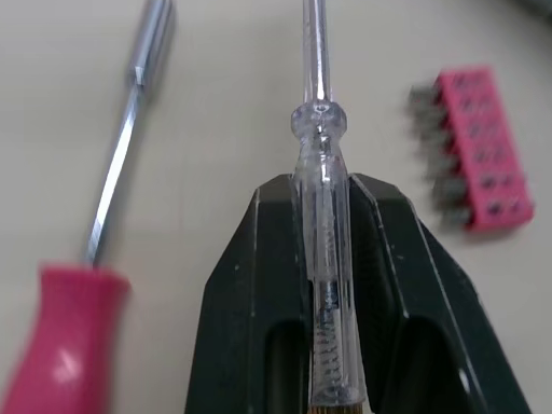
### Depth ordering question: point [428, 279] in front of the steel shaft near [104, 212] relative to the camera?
yes

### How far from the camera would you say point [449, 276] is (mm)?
62

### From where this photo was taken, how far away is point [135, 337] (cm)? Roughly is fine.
11

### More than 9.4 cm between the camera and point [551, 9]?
yes

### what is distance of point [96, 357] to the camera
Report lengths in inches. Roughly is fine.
4

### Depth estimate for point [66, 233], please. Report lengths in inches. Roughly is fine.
5

